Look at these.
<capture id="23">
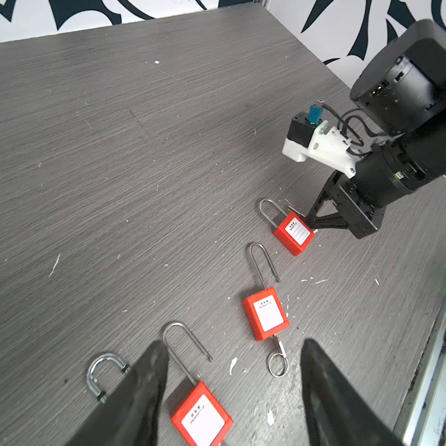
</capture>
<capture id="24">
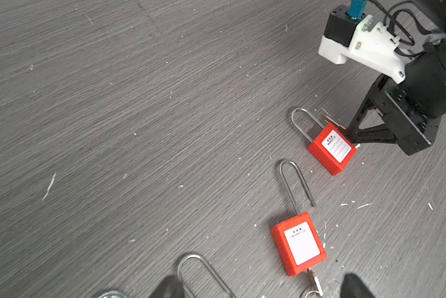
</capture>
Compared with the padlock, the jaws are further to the left in the image.
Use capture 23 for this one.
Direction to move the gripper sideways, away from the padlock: left.
